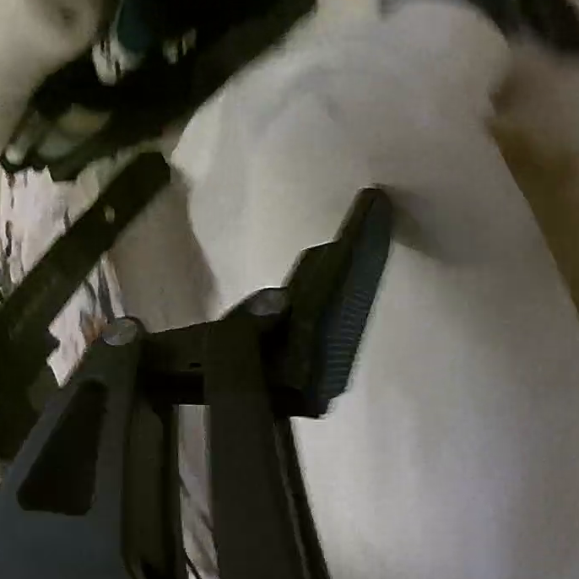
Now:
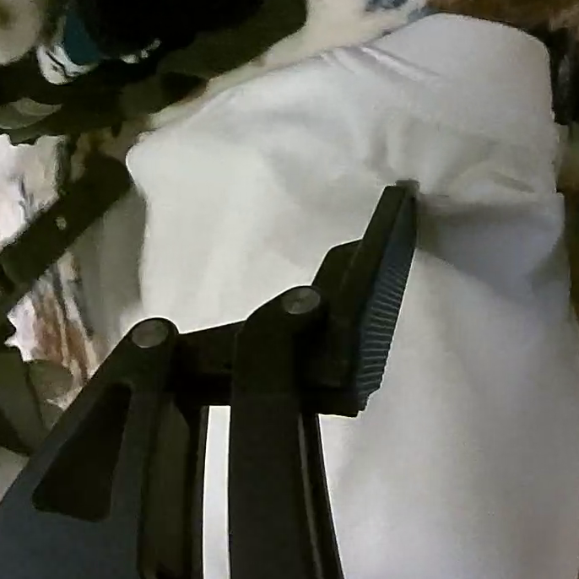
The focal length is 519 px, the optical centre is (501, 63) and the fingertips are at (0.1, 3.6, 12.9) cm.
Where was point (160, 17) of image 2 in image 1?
[198, 10]
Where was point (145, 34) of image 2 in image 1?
[185, 24]
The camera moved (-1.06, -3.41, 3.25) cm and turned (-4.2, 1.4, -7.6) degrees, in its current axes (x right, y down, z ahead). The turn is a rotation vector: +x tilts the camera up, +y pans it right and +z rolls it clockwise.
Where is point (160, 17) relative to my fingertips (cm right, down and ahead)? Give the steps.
Match in image 1: (198, 10)
Lens distortion: too large to triangulate
Depth by eye ≈ 14.1 cm
Right of the camera ≈ -11.0 cm
Down from the camera ≈ -1.5 cm
From the fingertips = (right, down, depth) − fingertips = (-11.0, -1.5, 14.1) − (0.1, 3.6, 12.9) = (-11.1, -5.1, 1.2) cm
Would closing now pinch that exact spot? no
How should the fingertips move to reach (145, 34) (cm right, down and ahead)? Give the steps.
Match in image 1: (185, 24)
Lens distortion: too large to triangulate
Depth by eye ≈ 13.9 cm
Right of the camera ≈ -11.5 cm
Down from the camera ≈ -0.9 cm
From the fingertips = (right, down, depth) − fingertips = (-11.5, -0.9, 13.9) − (0.1, 3.6, 12.9) = (-11.6, -4.5, 1.0) cm
Would closing now pinch that exact spot? no
